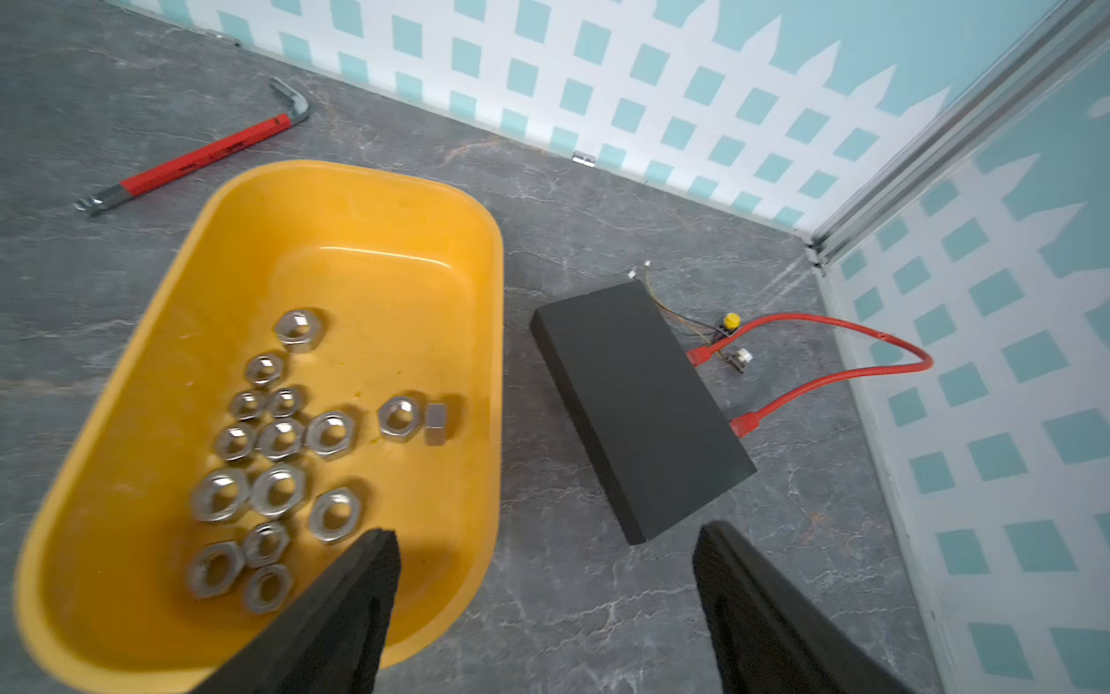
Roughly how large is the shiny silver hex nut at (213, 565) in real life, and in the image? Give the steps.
Physical span ≈ 2.3 cm
Edges: (207, 545), (223, 593)
Span in the image = √((223 − 207)² + (593 − 545)²) = 51 px
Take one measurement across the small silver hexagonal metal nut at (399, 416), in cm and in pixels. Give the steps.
Physical span ≈ 2.7 cm
Edges: (394, 396), (405, 441)
Span in the image = √((405 − 394)² + (441 − 396)²) = 46 px
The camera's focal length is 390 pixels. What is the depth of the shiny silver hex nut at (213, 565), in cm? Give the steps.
Depth = focal length × physical span ÷ span in the image = 390 × 2.3 ÷ 51 = 17.6 cm
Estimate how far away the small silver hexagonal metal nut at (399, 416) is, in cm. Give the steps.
Depth = focal length × physical span ÷ span in the image = 390 × 2.7 ÷ 46 = 22.9 cm
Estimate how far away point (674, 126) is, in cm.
43.5
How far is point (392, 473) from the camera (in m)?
0.231
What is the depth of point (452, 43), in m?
0.399
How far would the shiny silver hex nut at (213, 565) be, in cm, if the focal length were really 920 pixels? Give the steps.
Depth = focal length × physical span ÷ span in the image = 920 × 2.3 ÷ 51 = 41.5 cm
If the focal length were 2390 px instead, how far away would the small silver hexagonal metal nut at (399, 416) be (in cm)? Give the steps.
Depth = focal length × physical span ÷ span in the image = 2390 × 2.7 ÷ 46 = 140.3 cm
